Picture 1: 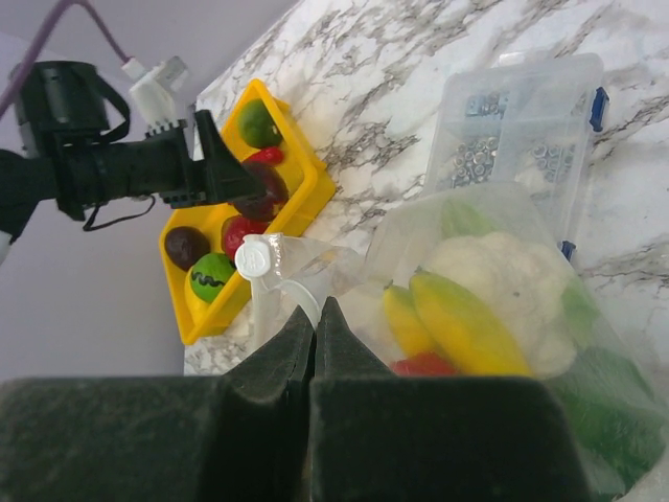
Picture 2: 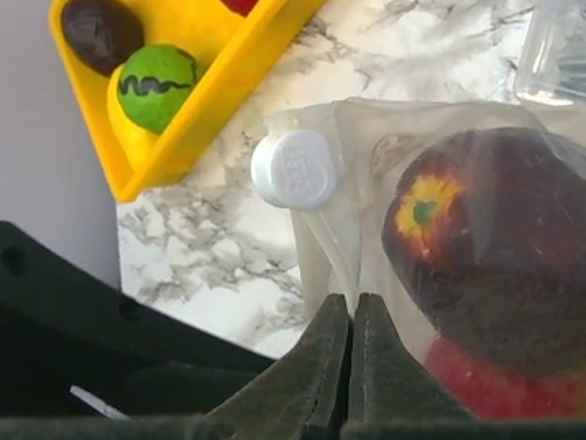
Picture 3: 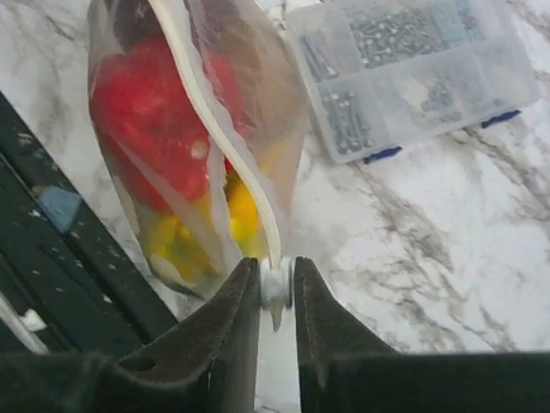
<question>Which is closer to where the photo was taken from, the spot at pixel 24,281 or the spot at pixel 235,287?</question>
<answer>the spot at pixel 235,287</answer>
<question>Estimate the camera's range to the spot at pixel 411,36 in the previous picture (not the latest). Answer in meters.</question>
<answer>approximately 0.455 metres</answer>
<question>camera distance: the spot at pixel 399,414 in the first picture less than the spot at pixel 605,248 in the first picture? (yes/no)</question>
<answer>yes</answer>
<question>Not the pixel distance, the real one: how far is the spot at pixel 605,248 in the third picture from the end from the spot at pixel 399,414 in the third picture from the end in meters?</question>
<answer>approximately 0.358 metres</answer>
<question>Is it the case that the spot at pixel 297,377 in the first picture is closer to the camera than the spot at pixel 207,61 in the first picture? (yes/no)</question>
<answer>yes</answer>
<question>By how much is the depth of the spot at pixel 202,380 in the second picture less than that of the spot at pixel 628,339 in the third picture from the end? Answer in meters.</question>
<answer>0.126 metres</answer>
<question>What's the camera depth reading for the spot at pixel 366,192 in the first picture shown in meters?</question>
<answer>approximately 0.511 metres</answer>
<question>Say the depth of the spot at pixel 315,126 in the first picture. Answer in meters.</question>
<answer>approximately 0.600 metres</answer>
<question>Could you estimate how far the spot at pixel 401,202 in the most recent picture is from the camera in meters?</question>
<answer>approximately 0.437 metres</answer>
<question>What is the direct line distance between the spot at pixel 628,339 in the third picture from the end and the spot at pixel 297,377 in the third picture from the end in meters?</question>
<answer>approximately 0.321 metres</answer>
